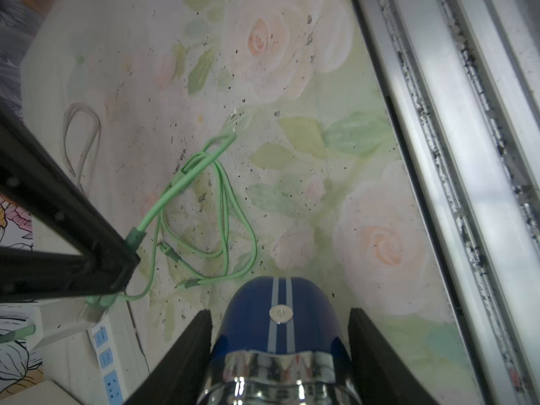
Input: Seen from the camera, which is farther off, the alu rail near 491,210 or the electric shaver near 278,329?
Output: The alu rail.
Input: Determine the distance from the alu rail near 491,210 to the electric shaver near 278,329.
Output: 13.5 cm.
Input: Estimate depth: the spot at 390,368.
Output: 6.0 cm.
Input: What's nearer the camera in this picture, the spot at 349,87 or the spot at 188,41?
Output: The spot at 349,87.
